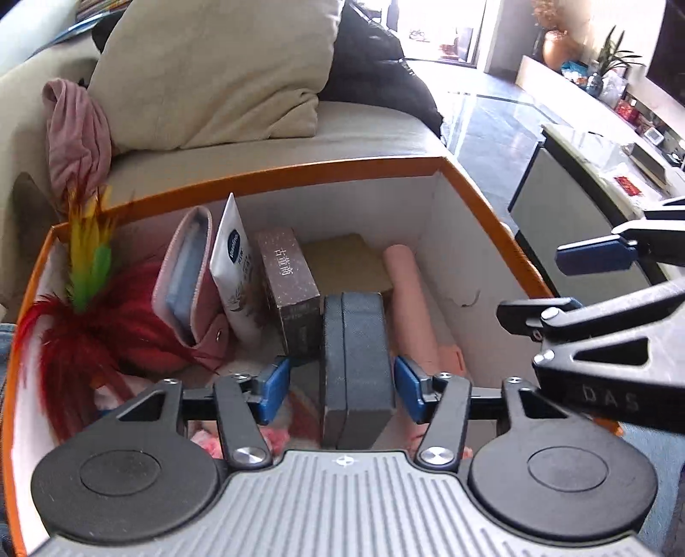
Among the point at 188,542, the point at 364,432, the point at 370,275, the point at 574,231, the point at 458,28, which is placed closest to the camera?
the point at 188,542

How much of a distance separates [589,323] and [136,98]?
0.542 m

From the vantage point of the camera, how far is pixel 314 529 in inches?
1.66

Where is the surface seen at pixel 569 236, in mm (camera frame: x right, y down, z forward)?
(516, -121, 602)

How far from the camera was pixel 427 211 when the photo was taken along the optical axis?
24.7 cm

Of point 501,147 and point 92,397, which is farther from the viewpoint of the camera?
point 501,147

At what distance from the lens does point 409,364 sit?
126mm

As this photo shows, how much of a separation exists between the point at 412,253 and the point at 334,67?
0.416 meters

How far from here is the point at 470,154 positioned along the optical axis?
118.3 centimetres

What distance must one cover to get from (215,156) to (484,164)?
1.108 metres

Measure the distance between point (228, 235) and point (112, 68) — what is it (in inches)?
18.49

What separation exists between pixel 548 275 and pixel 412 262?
2.098 ft

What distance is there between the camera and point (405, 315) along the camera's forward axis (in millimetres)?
227

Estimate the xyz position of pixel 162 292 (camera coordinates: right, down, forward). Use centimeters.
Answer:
(-9.6, 0.2, 14.9)

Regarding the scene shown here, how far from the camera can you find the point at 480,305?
0.668 feet

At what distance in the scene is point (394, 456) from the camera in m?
0.061

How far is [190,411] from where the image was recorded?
3.41 inches

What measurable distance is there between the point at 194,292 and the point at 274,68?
383 mm

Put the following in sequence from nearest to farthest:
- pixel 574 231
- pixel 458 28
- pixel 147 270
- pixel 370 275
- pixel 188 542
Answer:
pixel 188 542, pixel 147 270, pixel 370 275, pixel 574 231, pixel 458 28

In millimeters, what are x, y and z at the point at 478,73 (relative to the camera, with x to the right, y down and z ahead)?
(1075, -1741, 2000)

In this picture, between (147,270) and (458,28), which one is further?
(458,28)

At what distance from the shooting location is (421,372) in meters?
0.118

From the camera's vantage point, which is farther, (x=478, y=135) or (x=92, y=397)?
(x=478, y=135)
